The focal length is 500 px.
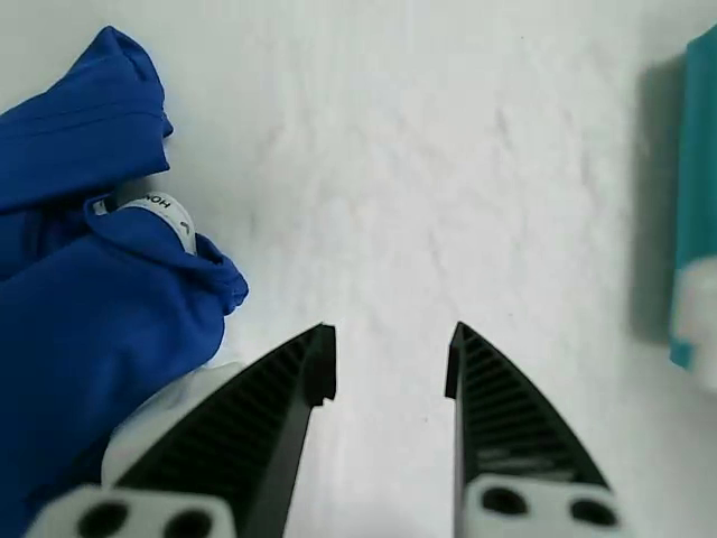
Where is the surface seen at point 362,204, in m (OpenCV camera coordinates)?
(0.002, -0.028, 0.218)

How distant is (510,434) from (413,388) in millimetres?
131

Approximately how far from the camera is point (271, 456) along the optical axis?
0.088 m

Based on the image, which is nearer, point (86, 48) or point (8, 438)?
point (8, 438)

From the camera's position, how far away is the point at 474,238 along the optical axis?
21.3cm

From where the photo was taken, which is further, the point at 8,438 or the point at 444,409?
the point at 444,409

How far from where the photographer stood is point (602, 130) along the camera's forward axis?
0.670 feet

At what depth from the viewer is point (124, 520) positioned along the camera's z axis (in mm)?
72

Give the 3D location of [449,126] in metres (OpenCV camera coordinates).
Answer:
(0.038, -0.060, 0.211)

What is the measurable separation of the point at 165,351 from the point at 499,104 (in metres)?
0.165

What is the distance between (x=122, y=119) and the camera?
0.644ft

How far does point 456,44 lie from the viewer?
0.209 metres

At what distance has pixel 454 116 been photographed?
0.692ft

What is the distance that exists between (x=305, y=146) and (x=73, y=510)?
0.172m

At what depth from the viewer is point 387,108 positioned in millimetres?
214

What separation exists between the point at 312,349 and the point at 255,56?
151 millimetres

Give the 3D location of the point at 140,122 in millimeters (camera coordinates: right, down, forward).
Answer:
(-84, -57, 196)

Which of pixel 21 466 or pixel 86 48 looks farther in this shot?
pixel 86 48

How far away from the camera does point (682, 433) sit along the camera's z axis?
0.686ft

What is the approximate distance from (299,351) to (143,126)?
12.6cm

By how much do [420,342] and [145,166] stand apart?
13.2 cm
